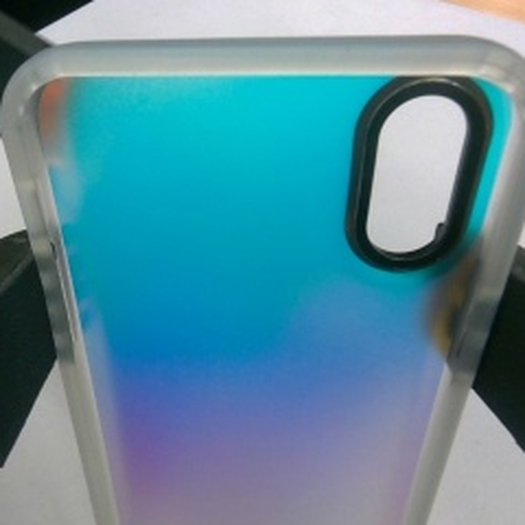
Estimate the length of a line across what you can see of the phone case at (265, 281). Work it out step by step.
True span ~ 7.1 cm
Opposite edges: (44, 285), (504, 278)
Apparent span = sqrt((504 - 44)**2 + (285 - 278)**2) = 460 px
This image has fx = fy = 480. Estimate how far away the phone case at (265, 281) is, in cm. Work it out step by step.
Depth = focal length * true span / apparent span = 480 * 7.1 / 460 = 7.4 cm
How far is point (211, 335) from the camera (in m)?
0.077
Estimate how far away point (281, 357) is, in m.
0.078
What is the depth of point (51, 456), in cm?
19.9
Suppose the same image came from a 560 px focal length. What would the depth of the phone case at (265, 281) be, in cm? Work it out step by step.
Depth = focal length * true span / apparent span = 560 * 7.1 / 460 = 8.6 cm
